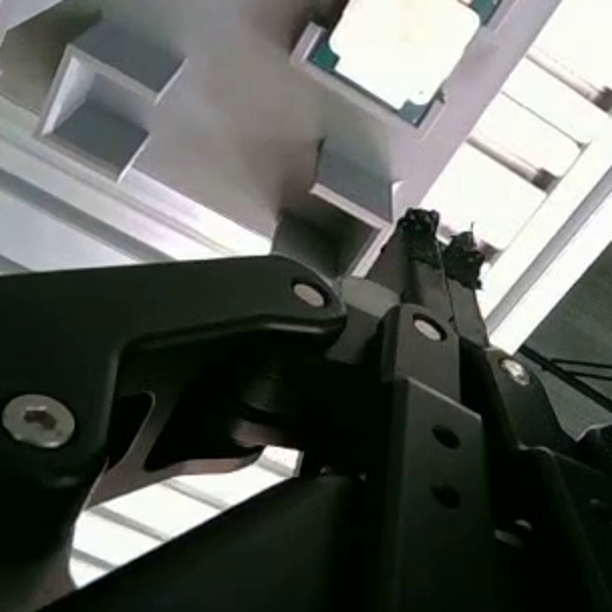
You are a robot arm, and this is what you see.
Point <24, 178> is 0 millimeters above the table.
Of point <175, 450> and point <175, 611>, point <175, 450> is lower.
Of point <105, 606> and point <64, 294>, point <105, 606> is higher.
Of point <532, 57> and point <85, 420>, point <85, 420> is higher.
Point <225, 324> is 230 millimeters above the table.
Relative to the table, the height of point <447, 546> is 261 millimeters.
